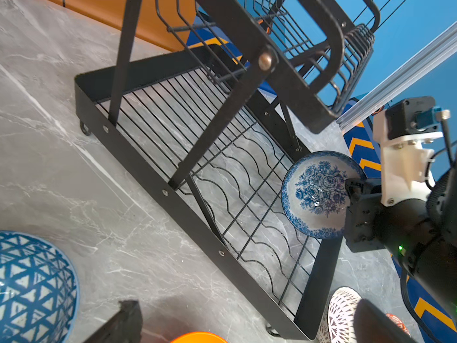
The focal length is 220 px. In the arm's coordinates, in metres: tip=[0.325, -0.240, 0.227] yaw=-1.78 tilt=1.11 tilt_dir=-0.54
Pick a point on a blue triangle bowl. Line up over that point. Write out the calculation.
Blue triangle bowl: at (3, 300)
Where the gripper would land: (141, 326)
Error right in the image ≈ -0.119 m
Error up in the image ≈ 0.017 m
Image right, in the arm's axes = (cos(yaw), sin(yaw)) = (cos(-1.78), sin(-1.78)) = (-0.208, -0.978)
Image up, in the arm's axes = (-sin(yaw), cos(yaw)) = (0.978, -0.208)
Move = error right × image right + error up × image up = -0.119 × (-0.208, -0.978) + 0.017 × (0.978, -0.208) = (0.041, 0.113) m
Target = tip + move = (0.325, -0.240) + (0.041, 0.113) = (0.366, -0.127) m
Distance to move = √(0.041² + 0.113²) = 0.120 m
Already lined up (within 0.02 m)? 0.120 ≥ 0.02, so no
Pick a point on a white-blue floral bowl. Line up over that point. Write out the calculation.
White-blue floral bowl: at (317, 195)
Where the gripper would land: (141, 326)
Error right in the image ≈ 0.187 m
Error up in the image ≈ 0.157 m
Image right, in the arm's axes = (cos(yaw), sin(yaw)) = (cos(-1.78), sin(-1.78)) = (-0.208, -0.978)
Image up, in the arm's axes = (-sin(yaw), cos(yaw)) = (0.978, -0.208)
Move = error right × image right + error up × image up = 0.187 × (-0.208, -0.978) + 0.157 × (0.978, -0.208) = (0.115, -0.216) m
Target = tip + move = (0.325, -0.240) + (0.115, -0.216) = (0.440, -0.456) m
Distance to move = √(0.115² + (-0.216)²) = 0.245 m
Already lined up (within 0.02 m)? 0.245 ≥ 0.02, so no
